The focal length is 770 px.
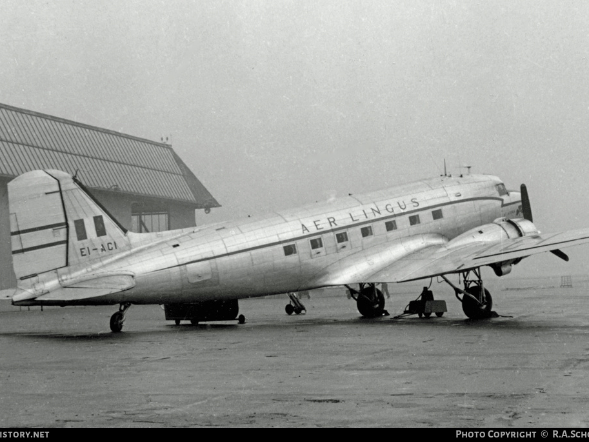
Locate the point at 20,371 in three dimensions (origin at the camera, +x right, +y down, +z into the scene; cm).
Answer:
(-456, 252, 1281)

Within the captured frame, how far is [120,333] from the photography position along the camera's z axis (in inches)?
845

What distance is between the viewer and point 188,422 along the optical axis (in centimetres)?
807

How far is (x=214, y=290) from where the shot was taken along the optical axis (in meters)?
22.2

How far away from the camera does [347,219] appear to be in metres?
25.6

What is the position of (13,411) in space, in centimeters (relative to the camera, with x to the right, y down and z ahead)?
(-319, 216, 871)

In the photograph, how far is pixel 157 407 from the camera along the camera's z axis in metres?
8.97

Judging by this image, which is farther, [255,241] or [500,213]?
[500,213]

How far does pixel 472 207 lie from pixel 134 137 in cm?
4101

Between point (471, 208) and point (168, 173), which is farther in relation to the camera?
point (168, 173)

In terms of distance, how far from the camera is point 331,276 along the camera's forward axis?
24910mm

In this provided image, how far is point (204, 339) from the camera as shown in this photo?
19.3 meters

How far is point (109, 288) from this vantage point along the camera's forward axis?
784 inches

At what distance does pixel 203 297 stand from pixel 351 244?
5.78 metres

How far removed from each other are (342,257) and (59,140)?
34915 millimetres

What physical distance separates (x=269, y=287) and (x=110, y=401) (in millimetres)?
14089

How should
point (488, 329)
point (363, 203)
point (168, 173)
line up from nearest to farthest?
1. point (488, 329)
2. point (363, 203)
3. point (168, 173)

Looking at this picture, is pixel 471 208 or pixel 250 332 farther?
pixel 471 208

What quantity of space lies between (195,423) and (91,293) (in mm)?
12330

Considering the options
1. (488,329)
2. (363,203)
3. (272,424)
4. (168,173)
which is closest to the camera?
(272,424)

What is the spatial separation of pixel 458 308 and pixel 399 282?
43.0 feet

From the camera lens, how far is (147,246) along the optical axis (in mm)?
21748

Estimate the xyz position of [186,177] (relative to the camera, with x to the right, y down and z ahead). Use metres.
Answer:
(-9.23, -3.70, 65.73)
